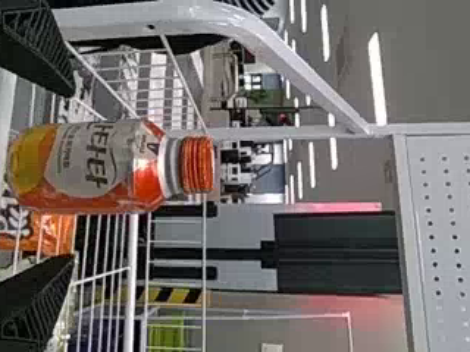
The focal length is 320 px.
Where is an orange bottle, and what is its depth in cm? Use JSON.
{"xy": [90, 167], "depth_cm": 18.9}
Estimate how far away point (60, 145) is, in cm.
19.5
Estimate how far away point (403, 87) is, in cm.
328.1
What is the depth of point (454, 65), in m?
2.543
